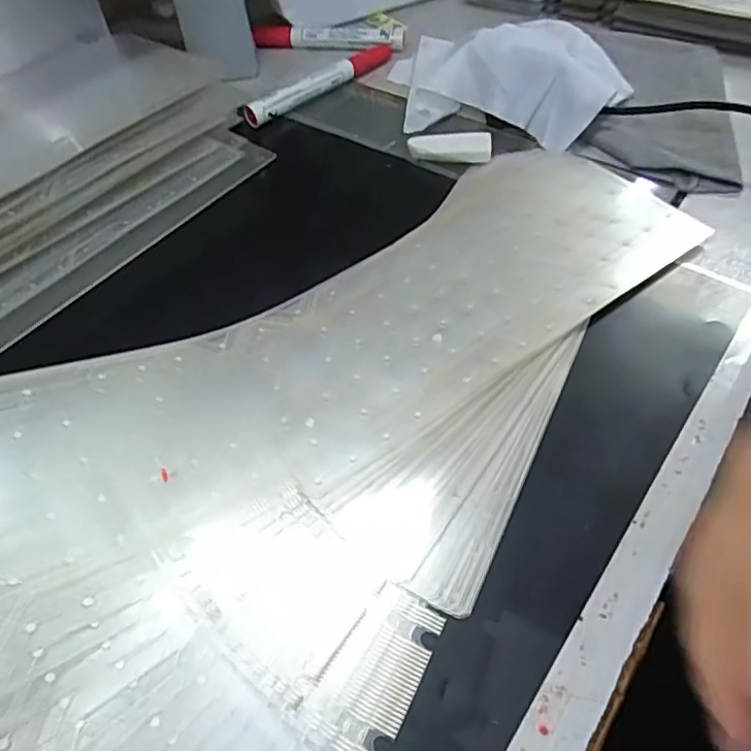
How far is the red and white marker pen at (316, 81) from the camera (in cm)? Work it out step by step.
Edges: (244, 119), (391, 47)
Actual size across the view: about 12.8 cm
Size in pixels = sqrt((391 - 244)^2 + (119 - 47)^2) = 164 px
Focal length: about 610 px
Distance from the camera = focal length * actual size / size in pixels = 610 * 12.8 / 164 = 47.6 cm
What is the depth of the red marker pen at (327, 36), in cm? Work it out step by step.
Edges: (253, 37), (403, 37)
Actual size across the view: about 12.7 cm
Size in pixels = 403 - 253 = 150 px
Distance from the camera = focal length * actual size / size in pixels = 610 * 12.7 / 150 = 51.6 cm
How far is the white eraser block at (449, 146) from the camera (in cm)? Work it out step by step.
Edges: (407, 147), (492, 147)
Actual size across the view: about 5.7 cm
Size in pixels = 492 - 407 = 85 px
Distance from the camera = focal length * actual size / size in pixels = 610 * 5.7 / 85 = 40.9 cm
